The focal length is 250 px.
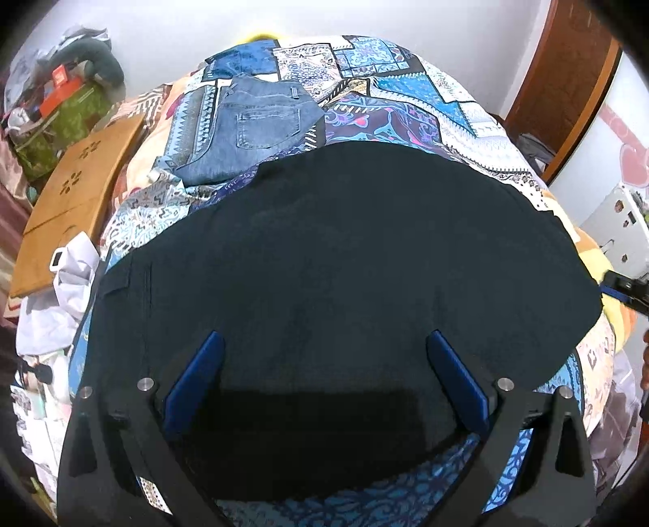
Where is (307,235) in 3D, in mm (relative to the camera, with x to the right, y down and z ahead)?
(-11, -16, 157)

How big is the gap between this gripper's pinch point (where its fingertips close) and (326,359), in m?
0.021

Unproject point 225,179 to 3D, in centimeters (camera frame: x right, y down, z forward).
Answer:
(-14.3, -11.7, 32.3)

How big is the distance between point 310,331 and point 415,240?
8.7 cm

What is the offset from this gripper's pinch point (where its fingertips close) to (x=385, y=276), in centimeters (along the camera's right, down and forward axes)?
(3.6, -2.6, 1.7)

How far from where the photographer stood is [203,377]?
85mm

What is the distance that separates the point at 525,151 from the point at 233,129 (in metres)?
1.981

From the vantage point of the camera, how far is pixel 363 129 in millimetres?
275

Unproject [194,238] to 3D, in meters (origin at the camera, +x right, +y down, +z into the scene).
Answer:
(-0.104, -0.018, 0.179)

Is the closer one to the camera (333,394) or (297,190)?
(333,394)

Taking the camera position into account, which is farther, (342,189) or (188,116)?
(188,116)

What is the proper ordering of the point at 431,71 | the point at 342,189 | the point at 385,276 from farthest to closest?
1. the point at 431,71
2. the point at 342,189
3. the point at 385,276

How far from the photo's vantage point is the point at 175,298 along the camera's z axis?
6.12 inches

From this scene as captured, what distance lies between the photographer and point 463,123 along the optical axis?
43.2 cm

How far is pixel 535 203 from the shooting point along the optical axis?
1.034 ft

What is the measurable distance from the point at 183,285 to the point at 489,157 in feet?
1.733

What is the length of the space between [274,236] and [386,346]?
0.098 metres

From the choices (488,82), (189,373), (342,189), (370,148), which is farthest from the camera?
(488,82)

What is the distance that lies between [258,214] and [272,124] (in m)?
0.298

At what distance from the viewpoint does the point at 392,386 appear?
4.80 inches

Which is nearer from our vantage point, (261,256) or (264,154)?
(261,256)

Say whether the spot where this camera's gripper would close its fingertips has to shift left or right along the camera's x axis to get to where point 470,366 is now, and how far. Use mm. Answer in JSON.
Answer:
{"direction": "right", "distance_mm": 55}

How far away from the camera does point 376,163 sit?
192 millimetres

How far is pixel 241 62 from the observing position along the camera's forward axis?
470 millimetres

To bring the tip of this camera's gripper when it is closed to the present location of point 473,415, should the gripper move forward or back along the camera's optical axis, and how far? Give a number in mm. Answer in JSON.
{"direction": "back", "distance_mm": 71}

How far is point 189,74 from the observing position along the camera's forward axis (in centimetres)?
56.3

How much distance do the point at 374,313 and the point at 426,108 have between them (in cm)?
39.1
